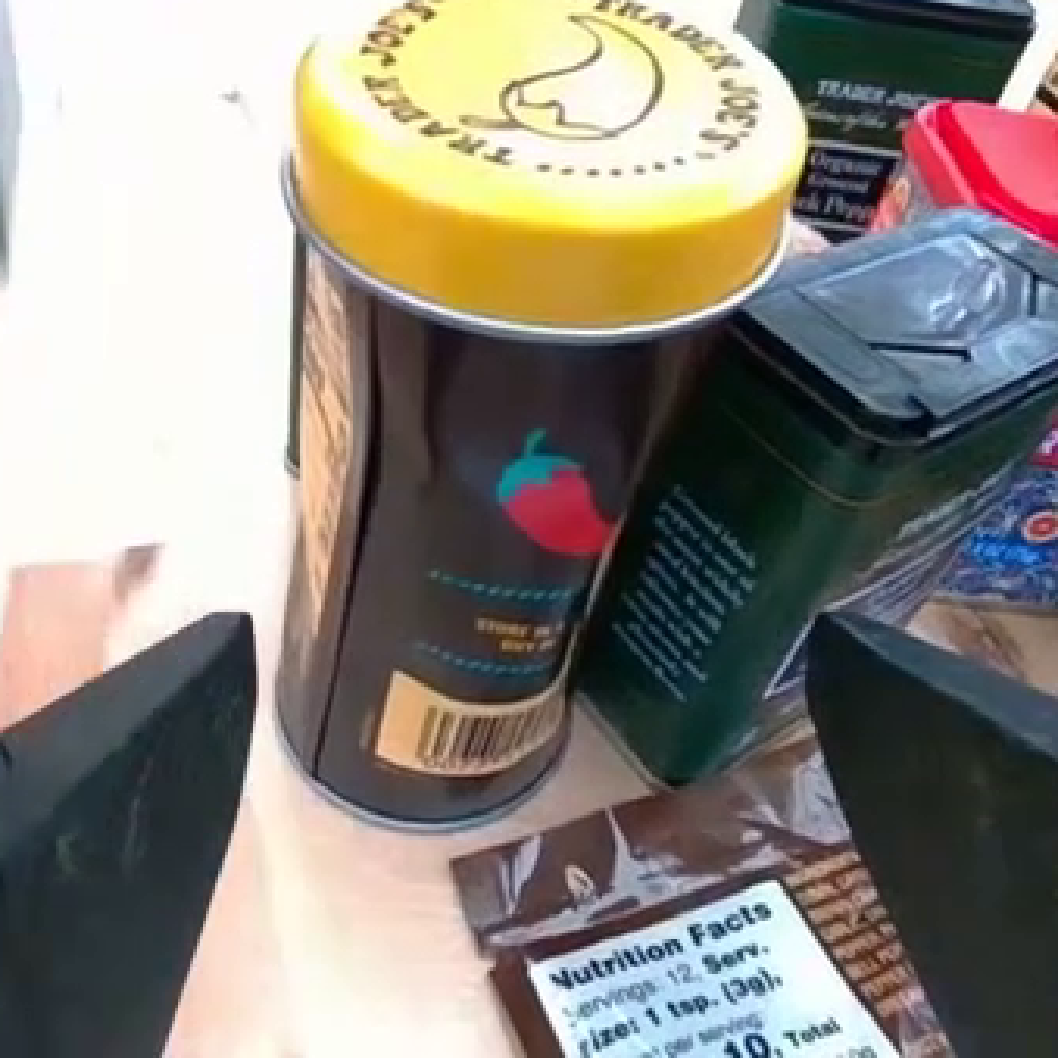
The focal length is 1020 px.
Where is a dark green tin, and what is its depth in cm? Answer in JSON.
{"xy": [912, 344], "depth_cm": 12.0}
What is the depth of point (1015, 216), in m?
0.147
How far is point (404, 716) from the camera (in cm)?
13.8
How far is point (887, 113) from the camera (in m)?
0.224
